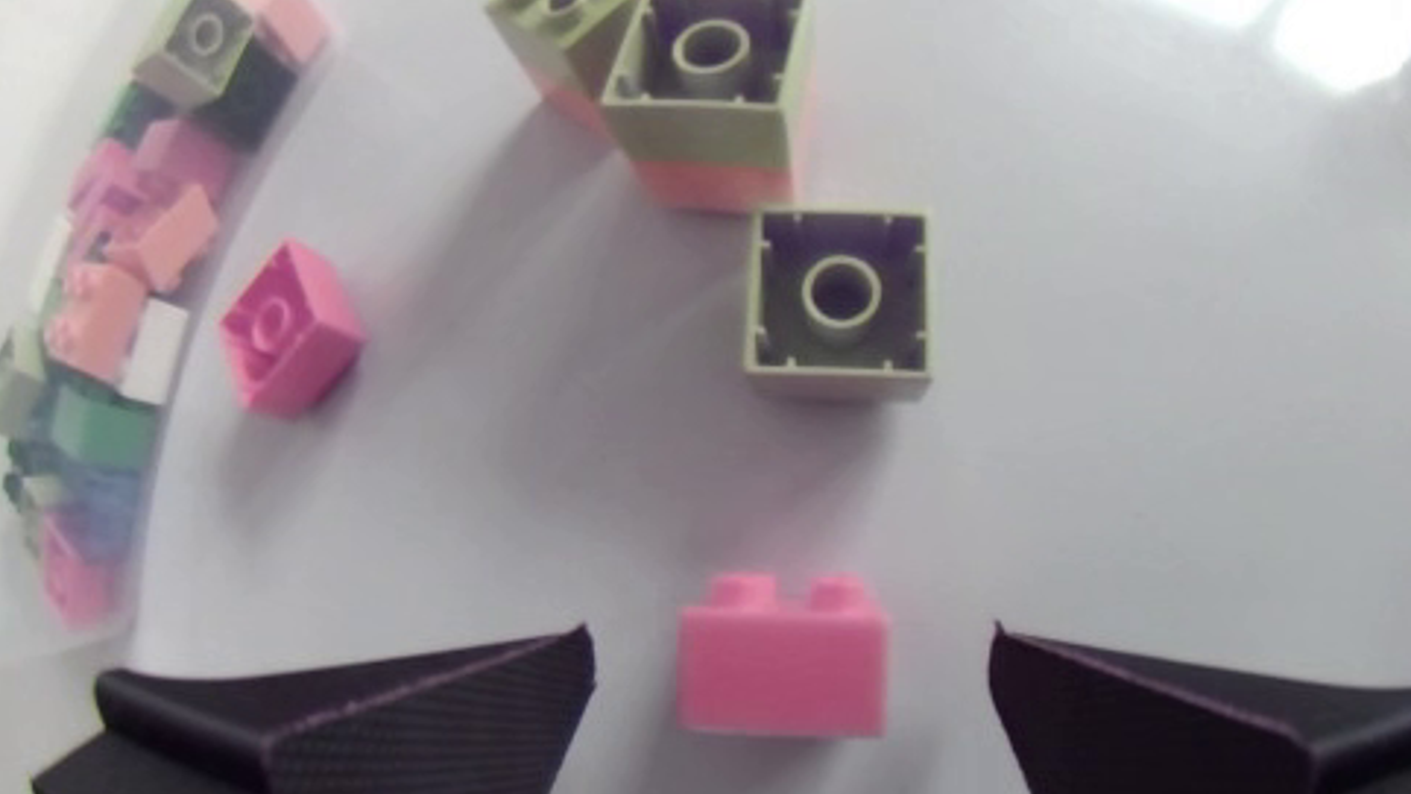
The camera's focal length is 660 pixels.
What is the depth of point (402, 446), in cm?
13.6
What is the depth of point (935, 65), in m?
0.137
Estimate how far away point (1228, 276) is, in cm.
12.7
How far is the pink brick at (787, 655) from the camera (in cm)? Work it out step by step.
Actual size ≈ 3.1 cm
Opposite edges: (679, 652), (884, 659)
Size in pixels = √((884 − 679)² + (659 − 652)²) = 205 px
Distance from the camera = focal length × actual size ÷ size in pixels = 660 × 3.1 ÷ 205 = 10.0 cm
